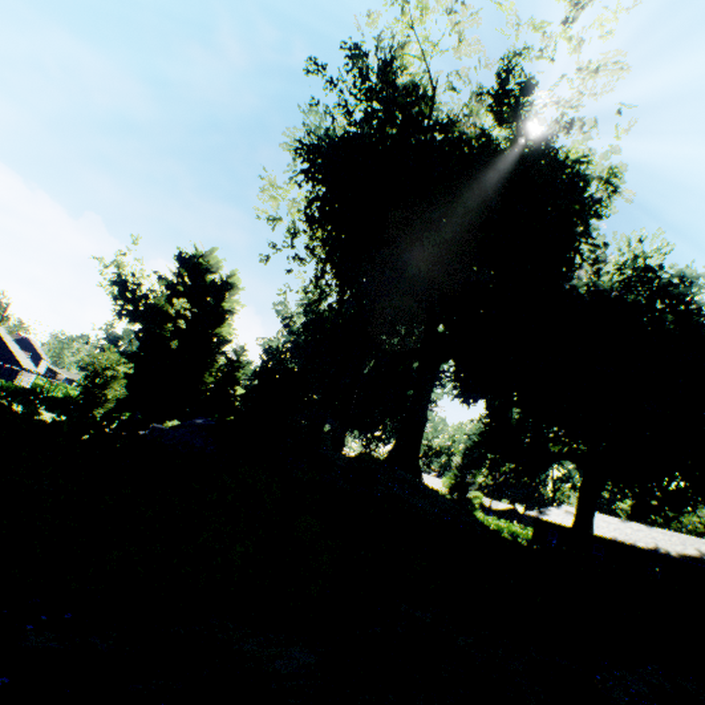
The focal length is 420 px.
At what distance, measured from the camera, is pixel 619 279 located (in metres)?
29.7

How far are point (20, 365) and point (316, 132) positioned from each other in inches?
2106

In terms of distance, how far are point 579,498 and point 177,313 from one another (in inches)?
1784

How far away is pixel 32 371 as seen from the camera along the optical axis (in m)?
61.8

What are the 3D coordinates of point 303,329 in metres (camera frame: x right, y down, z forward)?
(-6.84, -3.06, 59.74)

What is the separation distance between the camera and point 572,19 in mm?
15128

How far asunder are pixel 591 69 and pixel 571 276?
45.0ft

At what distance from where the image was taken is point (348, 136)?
17.4 meters

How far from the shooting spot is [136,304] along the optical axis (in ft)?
149

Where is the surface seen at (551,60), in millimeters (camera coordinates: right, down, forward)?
(7241, -10573, 15916)

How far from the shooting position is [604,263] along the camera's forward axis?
93.5ft

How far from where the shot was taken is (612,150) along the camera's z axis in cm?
3053

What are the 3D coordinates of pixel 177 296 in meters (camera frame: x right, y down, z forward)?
(-20.98, -6.59, 51.89)

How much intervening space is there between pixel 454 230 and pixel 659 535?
3515 centimetres

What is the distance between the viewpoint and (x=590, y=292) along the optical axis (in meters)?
30.5

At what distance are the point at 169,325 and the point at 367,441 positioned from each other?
34065mm

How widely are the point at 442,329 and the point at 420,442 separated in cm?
1407

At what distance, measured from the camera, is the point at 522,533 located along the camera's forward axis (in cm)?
7437
